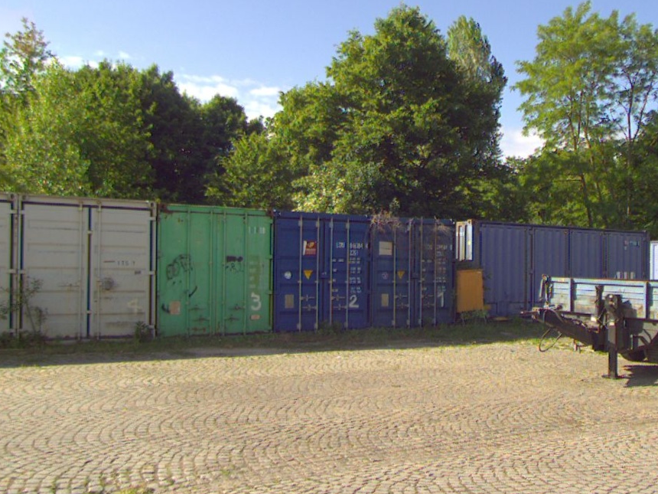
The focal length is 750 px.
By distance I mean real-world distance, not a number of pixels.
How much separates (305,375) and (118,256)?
5.66 metres

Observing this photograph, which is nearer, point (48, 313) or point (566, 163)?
point (48, 313)

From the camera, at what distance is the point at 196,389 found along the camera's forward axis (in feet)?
28.8

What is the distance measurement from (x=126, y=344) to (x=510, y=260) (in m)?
11.0

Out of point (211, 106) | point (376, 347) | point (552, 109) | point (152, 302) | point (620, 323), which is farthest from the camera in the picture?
point (211, 106)

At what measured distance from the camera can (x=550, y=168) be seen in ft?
136

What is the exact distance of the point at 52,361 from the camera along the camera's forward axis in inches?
415

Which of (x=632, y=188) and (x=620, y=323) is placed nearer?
(x=620, y=323)

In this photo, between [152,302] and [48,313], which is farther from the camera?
[152,302]

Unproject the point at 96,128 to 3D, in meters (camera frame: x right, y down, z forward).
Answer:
(-10.65, -5.23, 34.93)

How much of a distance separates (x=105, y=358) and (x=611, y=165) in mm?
35485

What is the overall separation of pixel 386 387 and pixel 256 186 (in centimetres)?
3135

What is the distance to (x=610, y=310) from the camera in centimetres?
1090

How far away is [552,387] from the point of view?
375 inches

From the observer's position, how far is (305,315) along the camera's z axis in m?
16.1

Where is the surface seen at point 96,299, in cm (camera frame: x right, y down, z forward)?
(-423, 92, 1380)

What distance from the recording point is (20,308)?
43.0ft

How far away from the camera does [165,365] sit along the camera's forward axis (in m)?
10.5

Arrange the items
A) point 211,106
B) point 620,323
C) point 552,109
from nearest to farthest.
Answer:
point 620,323 → point 552,109 → point 211,106

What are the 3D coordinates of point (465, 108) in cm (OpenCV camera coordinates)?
(672, -652, 3702)

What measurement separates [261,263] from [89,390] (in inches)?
281

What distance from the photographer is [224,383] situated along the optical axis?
9.27 m

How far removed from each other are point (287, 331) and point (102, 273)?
12.3 ft
